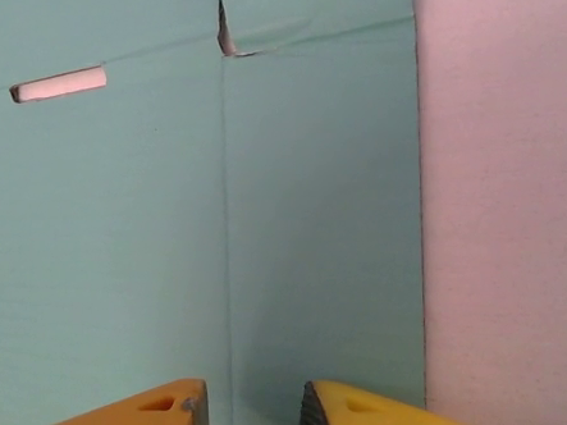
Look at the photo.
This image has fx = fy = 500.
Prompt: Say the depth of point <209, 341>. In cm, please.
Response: About 10.4 centimetres

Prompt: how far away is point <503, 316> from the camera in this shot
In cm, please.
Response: About 8.0 centimetres

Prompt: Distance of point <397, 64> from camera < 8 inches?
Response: Yes

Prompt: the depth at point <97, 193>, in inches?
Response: About 4.7 inches

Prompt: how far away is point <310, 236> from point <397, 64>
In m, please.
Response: About 0.034 metres

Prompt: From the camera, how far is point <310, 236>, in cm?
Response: About 9.4 centimetres

